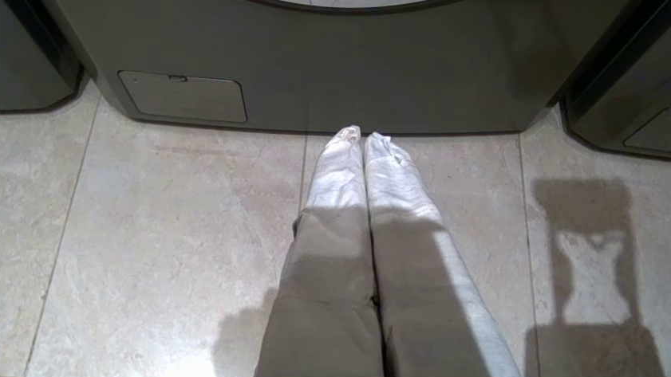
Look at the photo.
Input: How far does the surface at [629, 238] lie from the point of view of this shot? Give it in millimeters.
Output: 782
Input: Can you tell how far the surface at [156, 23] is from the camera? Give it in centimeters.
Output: 56.8
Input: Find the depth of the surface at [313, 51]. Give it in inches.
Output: 24.0
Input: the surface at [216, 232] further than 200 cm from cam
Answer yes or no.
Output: No.
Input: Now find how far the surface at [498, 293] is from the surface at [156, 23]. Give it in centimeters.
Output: 56.2
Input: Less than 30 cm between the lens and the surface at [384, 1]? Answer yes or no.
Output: No.
